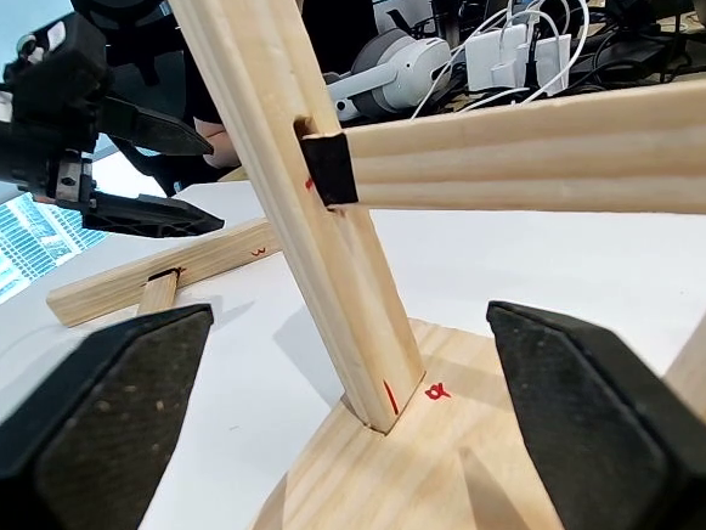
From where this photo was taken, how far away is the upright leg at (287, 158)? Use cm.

approximately 12 cm

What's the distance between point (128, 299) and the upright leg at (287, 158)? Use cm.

approximately 32 cm

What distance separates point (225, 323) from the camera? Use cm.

approximately 29 cm

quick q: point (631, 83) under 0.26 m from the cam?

no

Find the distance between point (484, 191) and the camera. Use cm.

approximately 10 cm

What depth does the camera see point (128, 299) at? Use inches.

approximately 14 in

